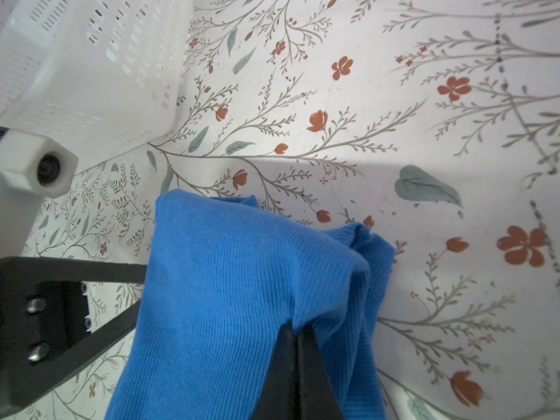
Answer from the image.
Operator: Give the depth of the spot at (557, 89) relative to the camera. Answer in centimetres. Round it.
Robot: Roughly 10 cm.
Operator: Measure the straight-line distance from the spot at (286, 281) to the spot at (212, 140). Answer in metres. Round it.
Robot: Roughly 0.17 m.
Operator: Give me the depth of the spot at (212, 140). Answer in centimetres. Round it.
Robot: Roughly 22 cm.
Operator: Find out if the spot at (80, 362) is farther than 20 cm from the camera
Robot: No.
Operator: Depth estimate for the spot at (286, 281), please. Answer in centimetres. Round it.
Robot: Roughly 10 cm.
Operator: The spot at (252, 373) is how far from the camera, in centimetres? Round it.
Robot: Roughly 10 cm.
